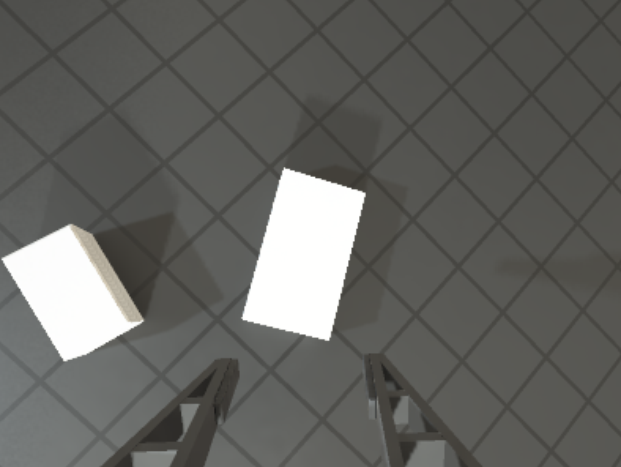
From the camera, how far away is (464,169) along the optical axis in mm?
282

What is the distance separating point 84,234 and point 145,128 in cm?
6.4

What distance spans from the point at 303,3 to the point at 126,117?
4.57 inches

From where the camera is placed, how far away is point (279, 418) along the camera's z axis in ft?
0.811

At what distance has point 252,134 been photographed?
0.875 ft

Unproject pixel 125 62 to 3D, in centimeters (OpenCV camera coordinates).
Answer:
(-9.5, -8.7, 26.3)

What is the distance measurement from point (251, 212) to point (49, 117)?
0.353ft

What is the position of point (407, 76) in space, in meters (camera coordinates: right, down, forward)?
(0.057, -0.091, 0.285)

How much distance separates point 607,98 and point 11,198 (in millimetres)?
346

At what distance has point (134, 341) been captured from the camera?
0.798 ft

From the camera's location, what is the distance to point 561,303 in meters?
0.279

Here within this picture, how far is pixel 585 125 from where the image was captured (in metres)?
0.299

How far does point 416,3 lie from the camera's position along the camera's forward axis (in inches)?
11.52

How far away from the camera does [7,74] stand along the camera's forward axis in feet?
0.831
